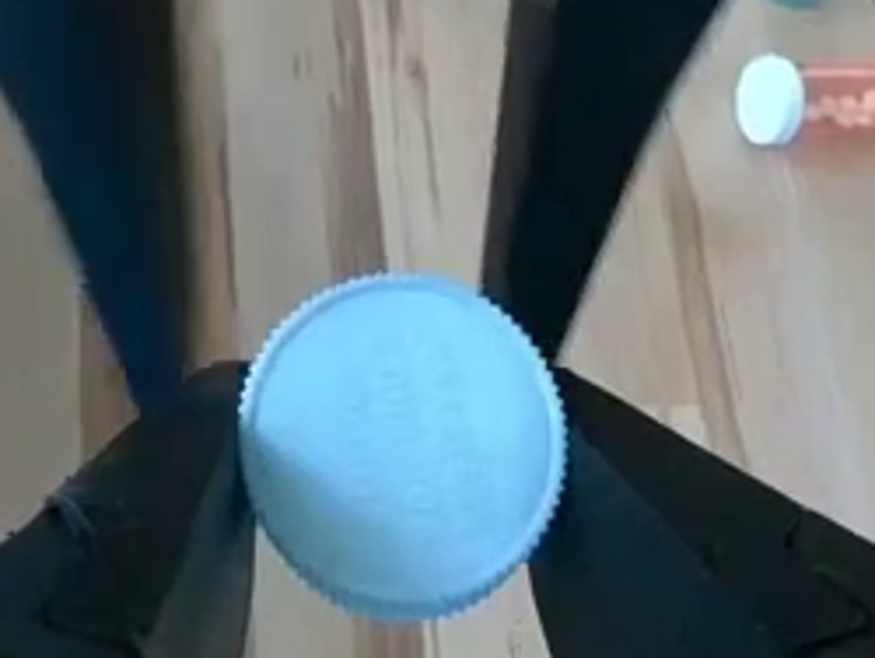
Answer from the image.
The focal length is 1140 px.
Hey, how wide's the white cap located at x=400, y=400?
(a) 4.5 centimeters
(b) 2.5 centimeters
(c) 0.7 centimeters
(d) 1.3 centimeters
(b) 2.5 centimeters
